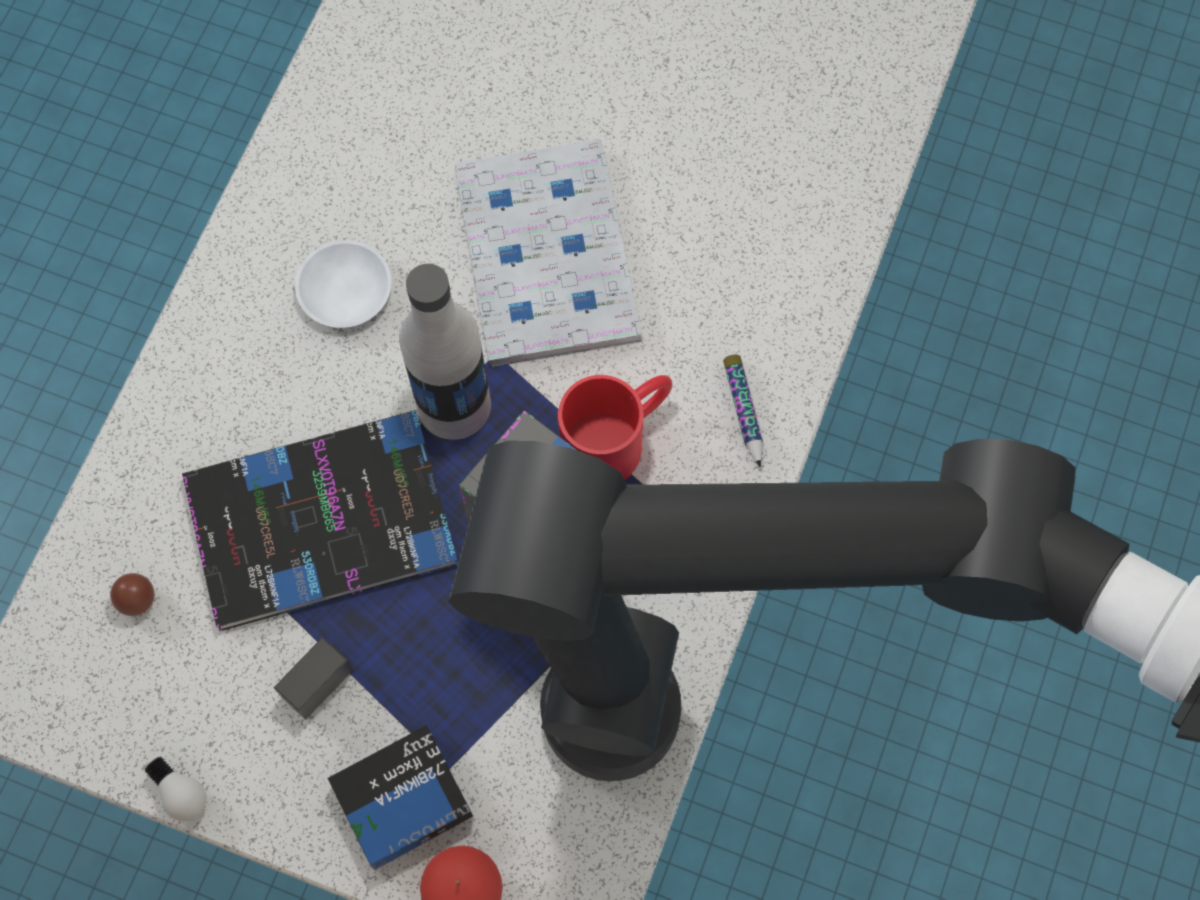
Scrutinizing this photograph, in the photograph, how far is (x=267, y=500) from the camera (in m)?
1.43

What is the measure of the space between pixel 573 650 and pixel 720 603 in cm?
33.9

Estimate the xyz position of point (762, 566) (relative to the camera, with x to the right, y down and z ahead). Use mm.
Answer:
(92, 66, 1016)

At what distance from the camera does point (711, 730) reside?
2.13m

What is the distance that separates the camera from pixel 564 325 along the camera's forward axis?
1.48m

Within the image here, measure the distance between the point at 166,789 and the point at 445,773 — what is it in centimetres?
20.7

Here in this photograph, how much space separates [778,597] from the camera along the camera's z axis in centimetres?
218.7

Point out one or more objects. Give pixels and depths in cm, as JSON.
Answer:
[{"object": "mug", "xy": [609, 417], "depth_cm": 146.3}, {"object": "bottle", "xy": [443, 357], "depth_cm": 131.9}]

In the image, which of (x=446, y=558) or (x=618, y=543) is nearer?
(x=618, y=543)

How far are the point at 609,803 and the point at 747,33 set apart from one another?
68.7 centimetres

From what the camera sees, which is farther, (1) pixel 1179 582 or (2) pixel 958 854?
(2) pixel 958 854

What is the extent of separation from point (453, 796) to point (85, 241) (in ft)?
4.21

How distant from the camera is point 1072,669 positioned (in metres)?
2.15

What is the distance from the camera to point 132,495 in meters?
1.45

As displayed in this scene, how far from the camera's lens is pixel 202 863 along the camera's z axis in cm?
208.1

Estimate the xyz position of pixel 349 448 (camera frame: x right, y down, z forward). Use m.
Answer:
(-0.201, -0.001, 1.445)

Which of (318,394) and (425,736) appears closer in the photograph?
(425,736)

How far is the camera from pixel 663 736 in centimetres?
134.2
